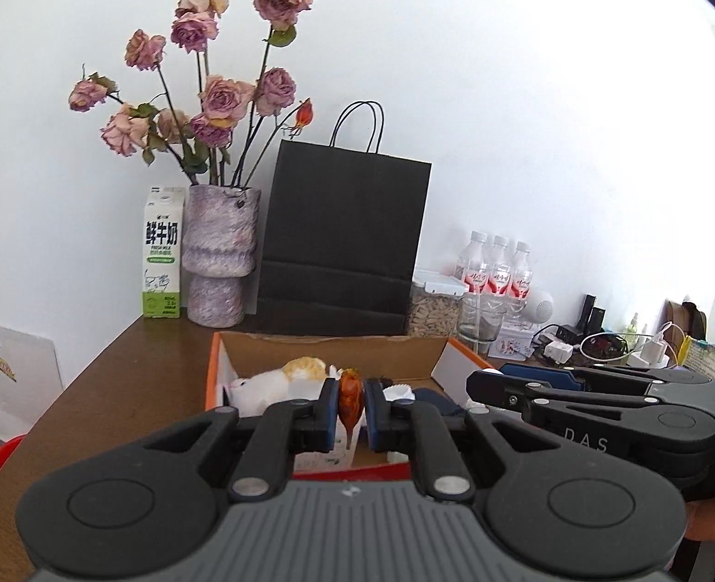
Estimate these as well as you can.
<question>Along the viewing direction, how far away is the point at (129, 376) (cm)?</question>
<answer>The range from the camera to the point at (129, 376) is 36.6 cm.</answer>
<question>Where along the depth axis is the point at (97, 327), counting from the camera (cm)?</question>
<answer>The depth of the point at (97, 327) is 63.1 cm.</answer>
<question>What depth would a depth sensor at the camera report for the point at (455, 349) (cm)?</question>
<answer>Looking through the camera, the point at (455, 349) is about 47.8 cm away.</answer>
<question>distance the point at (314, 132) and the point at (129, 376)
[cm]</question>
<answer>distance from the point at (314, 132) to the point at (129, 376) is roughly 52.0 cm</answer>
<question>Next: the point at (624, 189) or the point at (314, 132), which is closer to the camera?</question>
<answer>From the camera's viewpoint, the closer of the point at (624, 189) and the point at (314, 132) is the point at (314, 132).</answer>
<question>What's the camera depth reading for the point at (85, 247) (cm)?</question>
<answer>The camera sees the point at (85, 247) at a depth of 58.0 cm.</answer>
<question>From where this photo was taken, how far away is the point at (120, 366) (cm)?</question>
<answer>The point at (120, 366) sits 38.1 cm from the camera.</answer>
